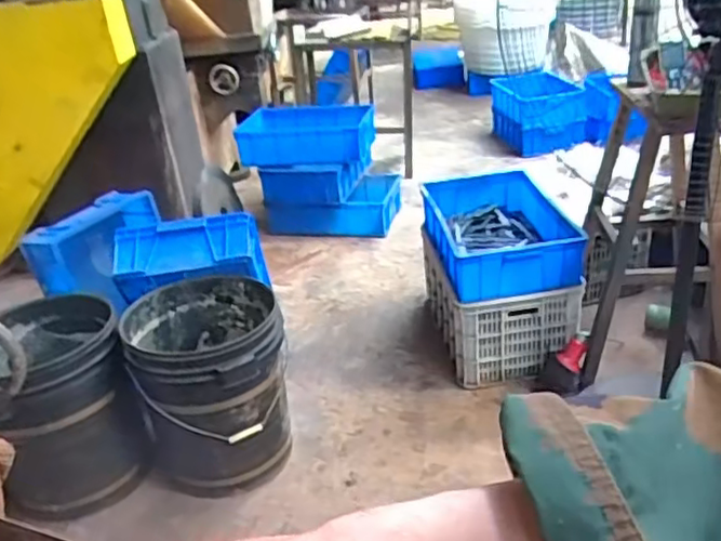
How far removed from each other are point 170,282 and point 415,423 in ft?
2.470

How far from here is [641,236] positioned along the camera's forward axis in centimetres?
216.0

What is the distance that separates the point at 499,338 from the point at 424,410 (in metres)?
0.293

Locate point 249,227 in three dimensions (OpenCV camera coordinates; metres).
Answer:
(-0.305, -0.117, 1.939)

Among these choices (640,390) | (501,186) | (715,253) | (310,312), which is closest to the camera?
(715,253)

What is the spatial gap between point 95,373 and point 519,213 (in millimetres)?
1343

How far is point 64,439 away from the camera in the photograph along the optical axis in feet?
5.369

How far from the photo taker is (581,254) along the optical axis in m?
1.823

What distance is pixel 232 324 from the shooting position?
1.940 meters

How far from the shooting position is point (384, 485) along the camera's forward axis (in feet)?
5.632

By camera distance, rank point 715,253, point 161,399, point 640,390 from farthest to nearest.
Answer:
point 640,390, point 715,253, point 161,399

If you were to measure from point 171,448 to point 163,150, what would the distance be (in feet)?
4.815

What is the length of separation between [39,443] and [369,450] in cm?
78.5

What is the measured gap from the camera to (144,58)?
2634 millimetres

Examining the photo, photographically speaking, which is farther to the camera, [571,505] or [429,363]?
[429,363]

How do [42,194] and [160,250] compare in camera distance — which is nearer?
[160,250]

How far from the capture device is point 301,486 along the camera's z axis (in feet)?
5.672

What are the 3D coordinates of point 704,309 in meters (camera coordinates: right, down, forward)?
(0.994, 0.114, 1.959)

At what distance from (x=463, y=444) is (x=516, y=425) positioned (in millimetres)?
1596

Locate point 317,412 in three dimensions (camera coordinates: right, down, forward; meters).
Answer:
(-0.124, 0.412, 2.031)

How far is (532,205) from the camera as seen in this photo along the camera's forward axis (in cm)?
222.0

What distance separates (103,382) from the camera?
160.5 cm

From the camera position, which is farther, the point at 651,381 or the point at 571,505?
the point at 651,381
